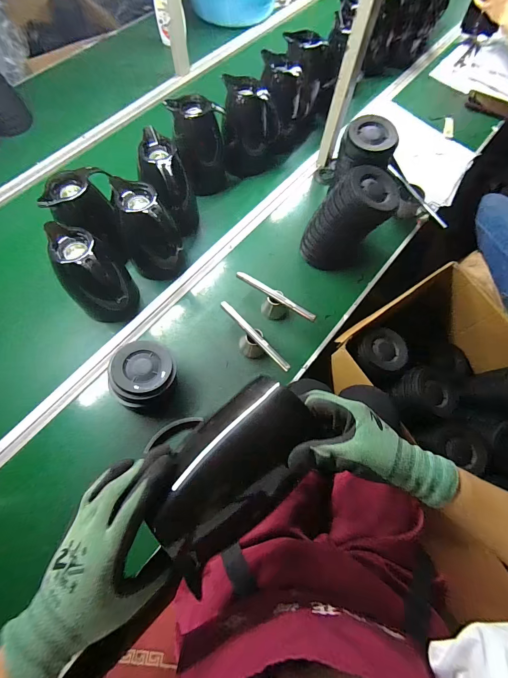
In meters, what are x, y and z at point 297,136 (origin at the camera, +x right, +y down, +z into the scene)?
(0.130, -0.602, 0.922)

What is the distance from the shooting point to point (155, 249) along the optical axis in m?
0.67

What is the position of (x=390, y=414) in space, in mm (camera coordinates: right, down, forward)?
(257, 141, 580)

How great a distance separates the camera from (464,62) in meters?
1.12

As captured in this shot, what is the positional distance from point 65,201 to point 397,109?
3.326 feet

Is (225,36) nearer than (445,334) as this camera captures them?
No

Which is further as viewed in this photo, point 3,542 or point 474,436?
point 474,436

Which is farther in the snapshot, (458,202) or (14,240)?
(458,202)

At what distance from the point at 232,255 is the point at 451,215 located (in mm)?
1351

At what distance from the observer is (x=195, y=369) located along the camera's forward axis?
67.3 centimetres

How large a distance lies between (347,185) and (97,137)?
78.2 centimetres

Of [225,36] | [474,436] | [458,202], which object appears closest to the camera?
[474,436]

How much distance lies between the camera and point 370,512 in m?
0.52

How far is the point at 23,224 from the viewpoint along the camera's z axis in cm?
93.4

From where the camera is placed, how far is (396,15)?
96.6 cm

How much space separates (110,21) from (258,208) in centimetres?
121.3

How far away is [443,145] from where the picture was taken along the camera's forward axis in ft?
3.15

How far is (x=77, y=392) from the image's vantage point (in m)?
0.65

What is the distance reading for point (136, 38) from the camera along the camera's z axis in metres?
0.99

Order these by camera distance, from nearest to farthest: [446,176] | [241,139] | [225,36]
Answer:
[241,139] < [446,176] < [225,36]

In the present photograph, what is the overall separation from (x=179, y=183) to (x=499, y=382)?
86.4 cm

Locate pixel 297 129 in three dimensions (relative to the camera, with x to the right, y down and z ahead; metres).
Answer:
(0.127, -0.609, 0.898)

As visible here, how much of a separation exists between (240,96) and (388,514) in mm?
934
